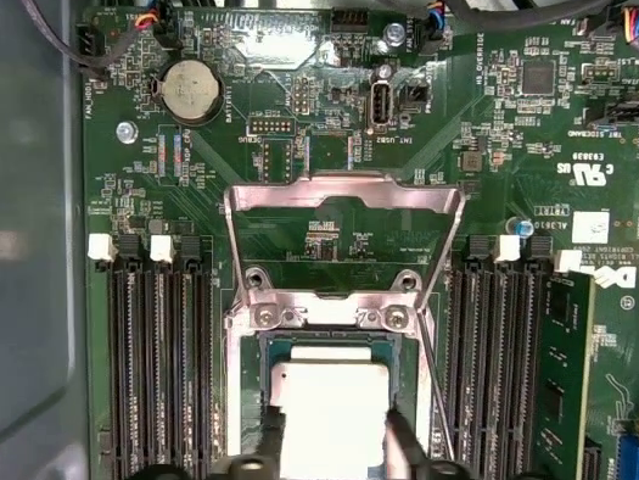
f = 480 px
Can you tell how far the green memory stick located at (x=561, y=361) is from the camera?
Looks like 16 cm.

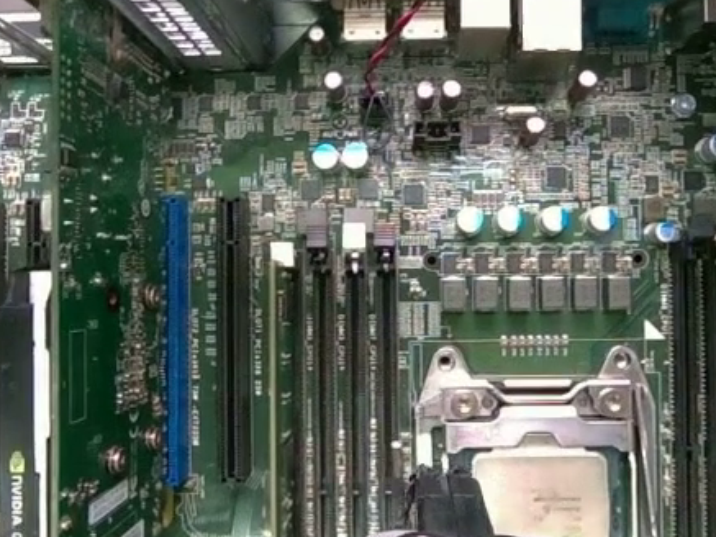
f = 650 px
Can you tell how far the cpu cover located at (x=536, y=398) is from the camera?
Looks like 20 cm.

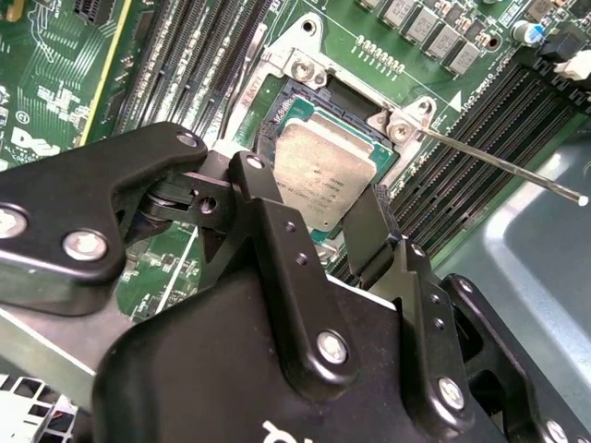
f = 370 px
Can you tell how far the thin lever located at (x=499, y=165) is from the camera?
Looks like 11 cm.

